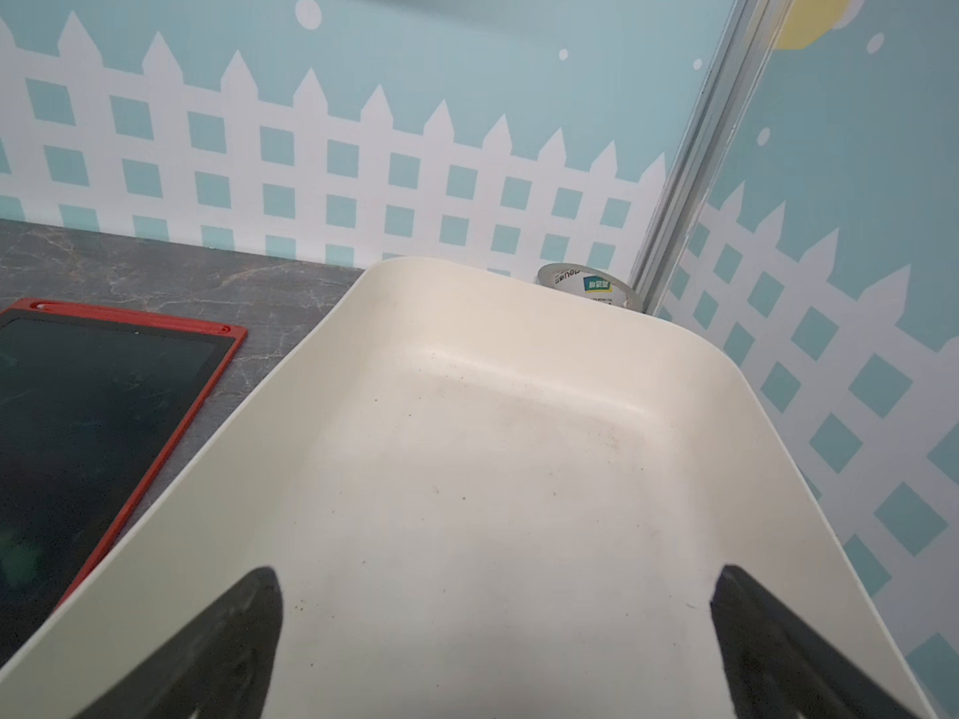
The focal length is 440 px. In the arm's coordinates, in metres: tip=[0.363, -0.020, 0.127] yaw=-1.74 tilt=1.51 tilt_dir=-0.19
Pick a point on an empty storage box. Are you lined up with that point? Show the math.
Empty storage box: pixel (492, 411)
Where the gripper would land if lowered straight down: below the picture
Gap right in the picture ≈ 0.016 m
Gap up in the picture ≈ 0.203 m
Picture right, in the arm's axes = (cos(yaw), sin(yaw)) = (cos(-1.74), sin(-1.74)) = (-0.168, -0.986)
Picture up, in the arm's axes = (-sin(yaw), cos(yaw)) = (0.986, -0.168)
Move = gap right × picture right + gap up × picture up = 0.016 × (-0.168, -0.986) + 0.203 × (0.986, -0.168) = (0.197, -0.050) m
Goal = tip + move = (0.363, -0.020) + (0.197, -0.050) = (0.560, -0.070) m
Distance to move = √(0.197² + (-0.050)²) = 0.203 m
Lined up (within 0.02 m)? 0.203 ≥ 0.02, so no
